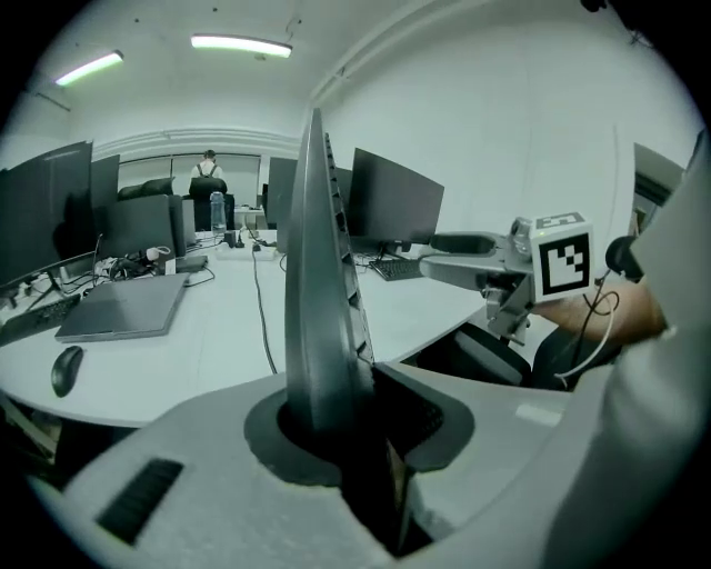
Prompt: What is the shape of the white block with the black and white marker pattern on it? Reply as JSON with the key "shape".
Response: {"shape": "cube"}

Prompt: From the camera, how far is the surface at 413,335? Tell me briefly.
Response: Roughly 367 mm from the viewpoint.

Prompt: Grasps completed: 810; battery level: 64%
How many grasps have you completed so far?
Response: 810 grasps

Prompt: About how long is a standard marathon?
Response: About 42.2 kilometres

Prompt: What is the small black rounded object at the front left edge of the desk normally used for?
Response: Moving a computer's cursor

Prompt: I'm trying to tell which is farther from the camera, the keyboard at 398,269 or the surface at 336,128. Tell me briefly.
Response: Looks like the surface at 336,128.

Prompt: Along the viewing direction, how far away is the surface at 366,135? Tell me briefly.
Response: Around 1646 mm.

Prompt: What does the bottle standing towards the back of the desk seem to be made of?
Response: It seems to be made of clear plastic.

